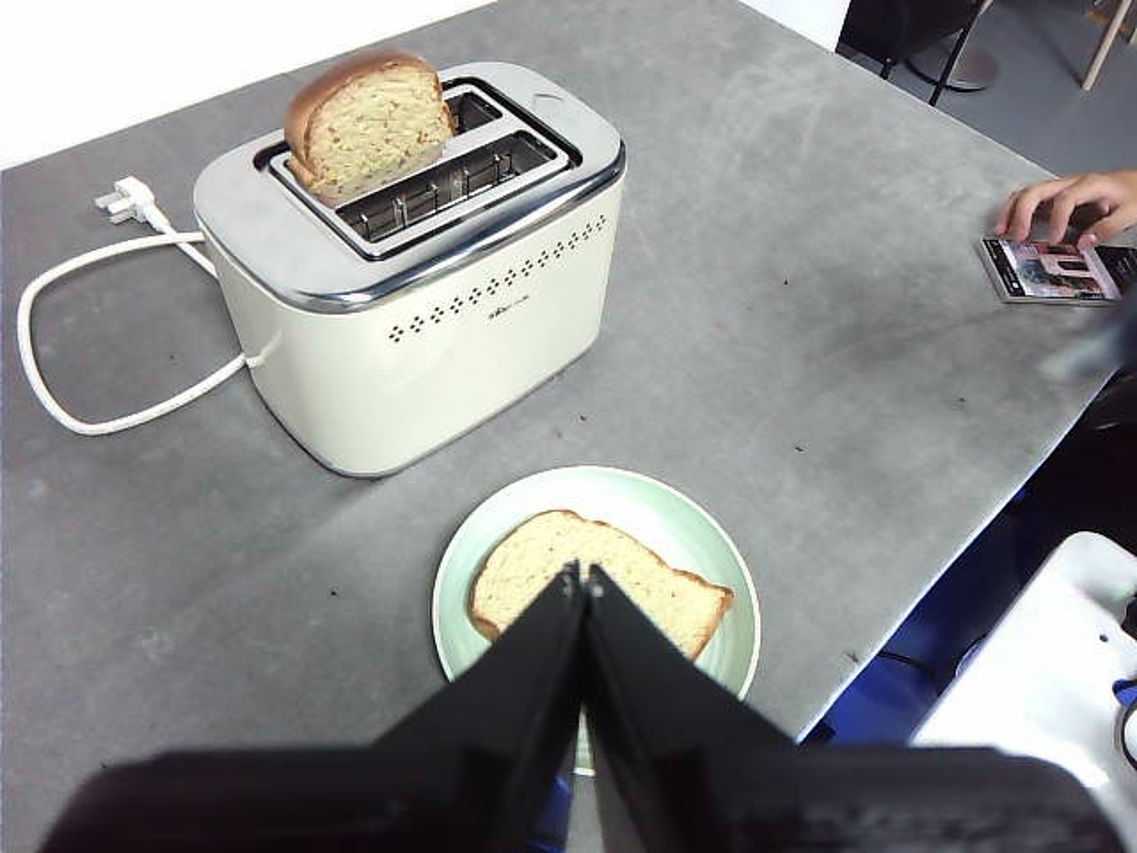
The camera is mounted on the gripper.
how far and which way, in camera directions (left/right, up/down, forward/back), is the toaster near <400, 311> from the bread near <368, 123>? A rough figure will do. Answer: 3 centimetres to the right, 12 centimetres down, 4 centimetres back.
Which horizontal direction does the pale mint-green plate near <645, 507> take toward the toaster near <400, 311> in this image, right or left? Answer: Left.
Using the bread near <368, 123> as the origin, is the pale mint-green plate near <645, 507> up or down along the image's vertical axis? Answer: Down.
